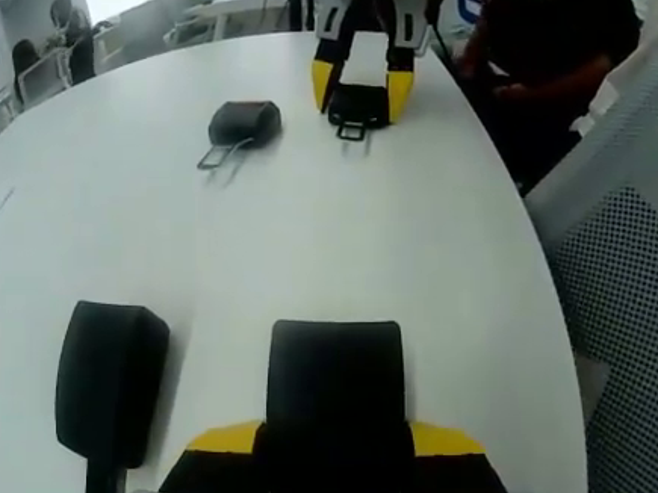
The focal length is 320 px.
Of the spot at pixel x=263, y=23 and the spot at pixel x=106, y=306, the one with the larger depth is the spot at pixel x=263, y=23.
In this image, the depth of the spot at pixel x=159, y=94 is roughly 0.352 m.
From the camera's viewpoint, the farther of the spot at pixel x=325, y=313 and the spot at pixel x=394, y=164 is the spot at pixel x=394, y=164.
The estimated depth of the spot at pixel x=230, y=52 from the camera is 0.454 m.
Looking through the camera, the spot at pixel x=232, y=103 is about 0.249 m away.
